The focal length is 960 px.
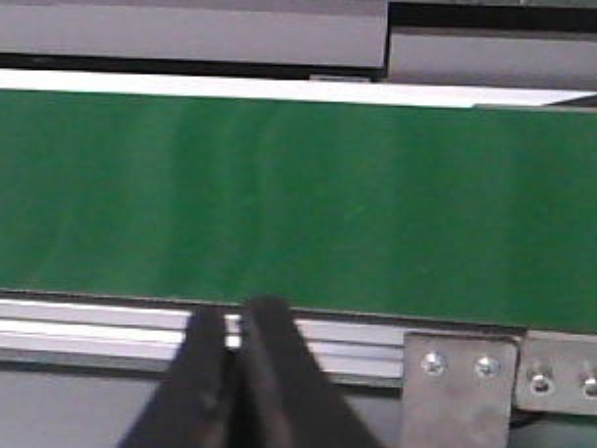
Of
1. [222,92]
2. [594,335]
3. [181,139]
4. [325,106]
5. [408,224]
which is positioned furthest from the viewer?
[222,92]

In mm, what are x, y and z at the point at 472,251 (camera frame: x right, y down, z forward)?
(60, 9, 340)

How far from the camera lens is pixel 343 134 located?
410 mm

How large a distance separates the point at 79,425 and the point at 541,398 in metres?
0.166

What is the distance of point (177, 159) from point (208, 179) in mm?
20

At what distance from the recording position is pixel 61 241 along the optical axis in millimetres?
338

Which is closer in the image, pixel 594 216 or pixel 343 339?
pixel 343 339

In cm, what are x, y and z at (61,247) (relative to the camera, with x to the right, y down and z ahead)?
(-8.3, 0.8, 33.5)

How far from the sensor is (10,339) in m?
0.319

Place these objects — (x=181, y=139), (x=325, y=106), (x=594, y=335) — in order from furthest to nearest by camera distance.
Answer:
1. (x=325, y=106)
2. (x=181, y=139)
3. (x=594, y=335)

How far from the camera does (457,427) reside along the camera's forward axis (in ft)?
1.052

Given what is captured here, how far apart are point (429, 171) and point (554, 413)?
10.6cm

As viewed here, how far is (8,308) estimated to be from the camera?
314 millimetres

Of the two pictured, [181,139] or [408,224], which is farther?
[181,139]

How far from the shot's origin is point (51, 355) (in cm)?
32.4

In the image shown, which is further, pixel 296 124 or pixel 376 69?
pixel 376 69

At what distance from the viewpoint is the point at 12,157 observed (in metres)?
0.385

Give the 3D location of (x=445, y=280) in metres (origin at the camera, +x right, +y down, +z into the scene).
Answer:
(0.048, 0.018, 0.326)

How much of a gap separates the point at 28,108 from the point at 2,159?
45mm

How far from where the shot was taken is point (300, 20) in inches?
23.80

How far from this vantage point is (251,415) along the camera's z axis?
0.091 meters

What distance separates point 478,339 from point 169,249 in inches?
4.23

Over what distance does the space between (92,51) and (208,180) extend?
28.6 cm
